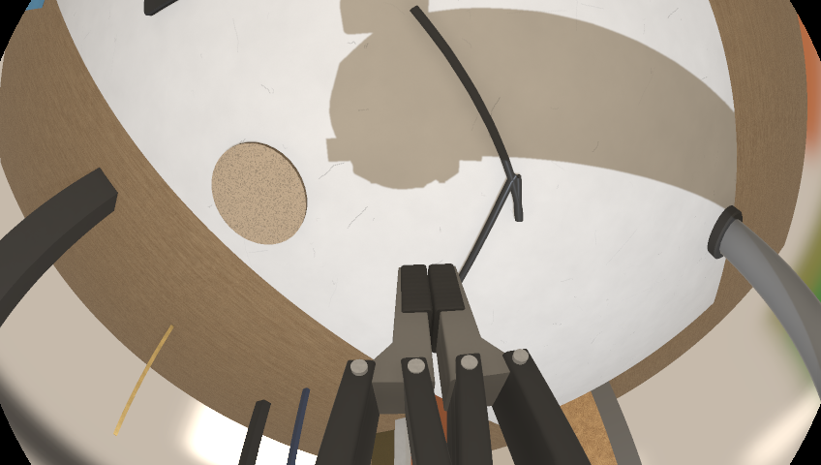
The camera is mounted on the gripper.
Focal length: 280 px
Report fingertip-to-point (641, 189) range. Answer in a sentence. Distance is 25.7cm.
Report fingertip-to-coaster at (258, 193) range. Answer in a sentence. Distance is 17.3cm.
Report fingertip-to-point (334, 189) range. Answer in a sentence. Distance is 13.2cm.
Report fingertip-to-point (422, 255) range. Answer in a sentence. Distance is 13.2cm.
